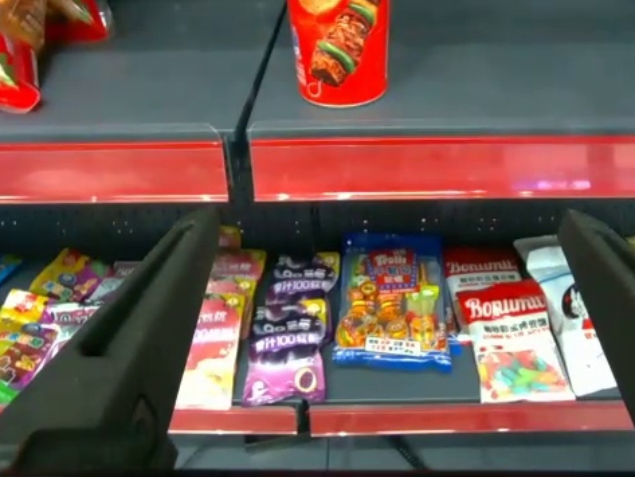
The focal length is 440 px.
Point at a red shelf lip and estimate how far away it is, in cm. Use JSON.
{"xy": [508, 164], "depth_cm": 32.3}
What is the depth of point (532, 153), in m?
0.32
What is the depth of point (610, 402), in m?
0.57
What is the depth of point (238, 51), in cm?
40.8
